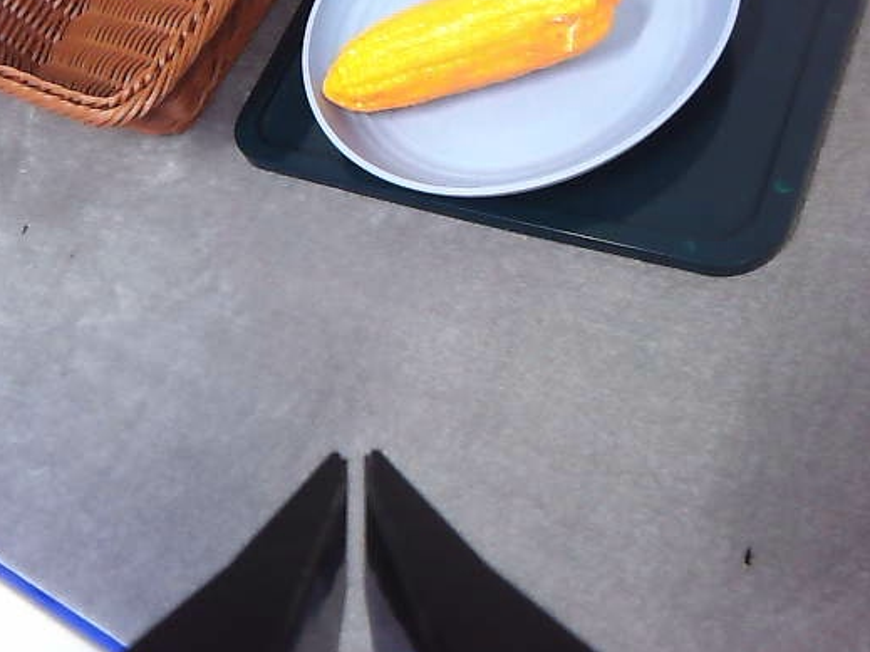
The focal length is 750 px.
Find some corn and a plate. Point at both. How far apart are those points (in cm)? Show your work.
Corn: at (515, 22), depth ≈ 31.9 cm
Plate: at (533, 131), depth ≈ 34.1 cm
Offset in the image plane ≈ 4.3 cm
Depth offset = 34.1 - 31.9 = 2.2 cm
Distance = √(offset in the image plane² + depth offset²) = √(4.3² + 2.2²) = 4.8 cm
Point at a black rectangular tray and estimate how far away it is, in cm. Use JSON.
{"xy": [704, 198], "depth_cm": 30.5}
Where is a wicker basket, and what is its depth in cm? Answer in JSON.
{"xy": [116, 27], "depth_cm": 49.6}
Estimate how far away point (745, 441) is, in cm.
26.8
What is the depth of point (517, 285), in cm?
32.2
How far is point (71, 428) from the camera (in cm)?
37.6
